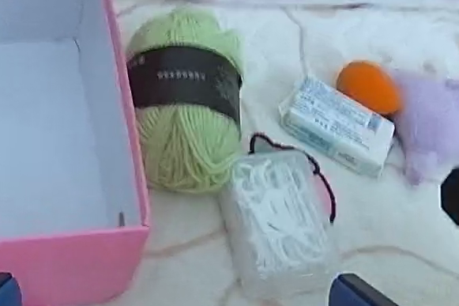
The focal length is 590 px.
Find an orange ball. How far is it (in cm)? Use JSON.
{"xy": [366, 75], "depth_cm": 42.1}
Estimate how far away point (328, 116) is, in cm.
40.9
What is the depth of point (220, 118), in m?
0.35
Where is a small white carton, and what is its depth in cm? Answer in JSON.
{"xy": [336, 124], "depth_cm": 40.6}
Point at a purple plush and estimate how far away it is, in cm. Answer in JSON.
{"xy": [445, 124], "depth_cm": 41.1}
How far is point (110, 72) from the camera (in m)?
0.32
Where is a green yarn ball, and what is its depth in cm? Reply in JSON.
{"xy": [185, 115], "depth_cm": 33.7}
